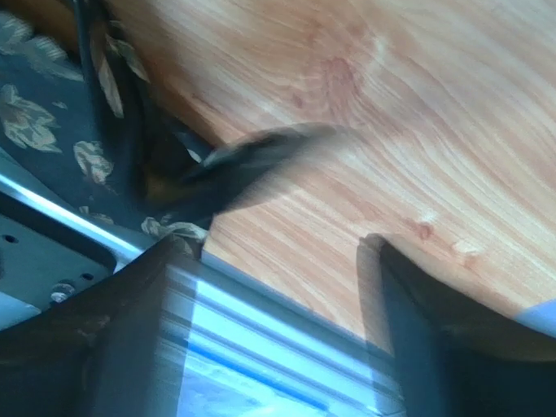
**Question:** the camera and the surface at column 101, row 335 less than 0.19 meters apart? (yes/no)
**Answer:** Yes

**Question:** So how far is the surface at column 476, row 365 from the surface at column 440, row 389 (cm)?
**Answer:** Measured in 3D, the distance from the surface at column 476, row 365 to the surface at column 440, row 389 is 1.6 centimeters.

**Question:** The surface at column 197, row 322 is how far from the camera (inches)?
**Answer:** From where the picture was taken, the surface at column 197, row 322 is about 11.9 inches away.

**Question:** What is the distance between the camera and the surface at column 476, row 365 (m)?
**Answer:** The surface at column 476, row 365 appears at a camera distance of 0.063 meters.

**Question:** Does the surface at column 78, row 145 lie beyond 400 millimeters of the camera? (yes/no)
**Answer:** No

